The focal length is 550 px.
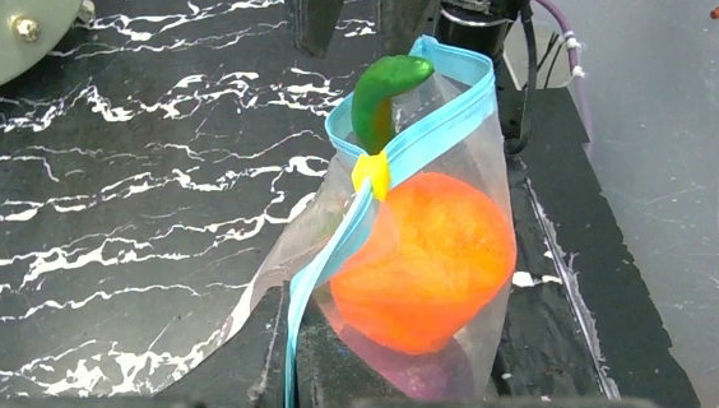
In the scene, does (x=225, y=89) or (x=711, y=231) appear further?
(x=225, y=89)

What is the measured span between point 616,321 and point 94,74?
1.653 feet

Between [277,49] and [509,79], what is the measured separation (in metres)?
0.221

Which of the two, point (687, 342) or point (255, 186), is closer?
point (687, 342)

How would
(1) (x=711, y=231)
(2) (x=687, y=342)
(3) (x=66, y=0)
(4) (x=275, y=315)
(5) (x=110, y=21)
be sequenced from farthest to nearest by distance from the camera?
(5) (x=110, y=21) → (3) (x=66, y=0) → (1) (x=711, y=231) → (2) (x=687, y=342) → (4) (x=275, y=315)

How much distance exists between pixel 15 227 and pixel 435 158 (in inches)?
15.86

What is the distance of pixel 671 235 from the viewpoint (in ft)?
1.451

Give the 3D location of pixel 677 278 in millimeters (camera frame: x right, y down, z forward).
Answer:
(230, 55, 422)

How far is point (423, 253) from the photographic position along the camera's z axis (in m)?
0.179

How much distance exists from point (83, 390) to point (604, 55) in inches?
21.02

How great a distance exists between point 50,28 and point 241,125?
0.687ft

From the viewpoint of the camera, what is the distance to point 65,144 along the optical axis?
1.570 feet

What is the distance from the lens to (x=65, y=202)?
1.459 ft

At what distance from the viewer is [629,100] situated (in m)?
0.519

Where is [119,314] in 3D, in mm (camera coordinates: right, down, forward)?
(-180, 82, 391)

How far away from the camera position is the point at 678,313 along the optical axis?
16.04 inches

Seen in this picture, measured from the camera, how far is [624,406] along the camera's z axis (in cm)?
3.6

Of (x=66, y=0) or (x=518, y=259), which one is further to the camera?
(x=66, y=0)

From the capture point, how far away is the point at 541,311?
406 mm

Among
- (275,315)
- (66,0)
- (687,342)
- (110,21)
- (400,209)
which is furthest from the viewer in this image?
(110,21)

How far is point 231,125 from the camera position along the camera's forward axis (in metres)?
0.493

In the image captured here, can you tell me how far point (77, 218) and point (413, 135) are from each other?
14.59 inches

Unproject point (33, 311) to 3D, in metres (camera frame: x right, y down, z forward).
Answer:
(-0.248, 0.082, 0.390)
